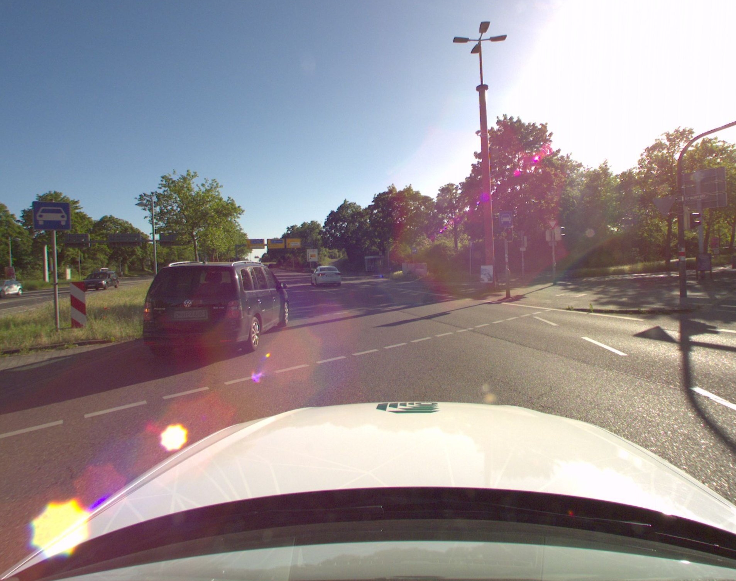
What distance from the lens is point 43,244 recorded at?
66.3m

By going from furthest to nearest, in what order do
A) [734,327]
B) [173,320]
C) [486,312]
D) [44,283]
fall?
[44,283]
[486,312]
[734,327]
[173,320]

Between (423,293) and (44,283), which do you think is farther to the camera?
(44,283)

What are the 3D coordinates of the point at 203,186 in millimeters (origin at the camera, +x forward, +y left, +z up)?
(39133, 16532, 10606)

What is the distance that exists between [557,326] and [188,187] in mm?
40314

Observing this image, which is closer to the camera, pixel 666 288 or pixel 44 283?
pixel 666 288

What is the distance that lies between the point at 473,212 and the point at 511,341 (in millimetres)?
27293

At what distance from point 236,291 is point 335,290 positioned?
50.9 ft

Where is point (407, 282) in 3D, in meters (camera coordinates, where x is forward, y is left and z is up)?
(26.83, -2.93, 0.60)

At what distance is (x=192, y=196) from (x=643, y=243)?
54087mm

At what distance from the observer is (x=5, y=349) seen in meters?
7.75

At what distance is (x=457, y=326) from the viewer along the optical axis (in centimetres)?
849

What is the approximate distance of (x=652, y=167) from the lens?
3024 centimetres

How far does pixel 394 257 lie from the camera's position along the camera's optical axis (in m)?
53.0

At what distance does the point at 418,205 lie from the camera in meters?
48.9

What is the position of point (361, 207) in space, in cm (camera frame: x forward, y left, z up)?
(6815, 87, 1515)

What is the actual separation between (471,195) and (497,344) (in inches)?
1096

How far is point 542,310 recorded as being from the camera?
1041 centimetres

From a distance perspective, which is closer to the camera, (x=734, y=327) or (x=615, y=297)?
(x=734, y=327)

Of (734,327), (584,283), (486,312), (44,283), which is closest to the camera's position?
(734,327)

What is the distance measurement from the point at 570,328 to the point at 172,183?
39.8 metres

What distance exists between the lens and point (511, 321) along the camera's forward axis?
29.0ft

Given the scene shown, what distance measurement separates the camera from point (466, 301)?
1355 centimetres
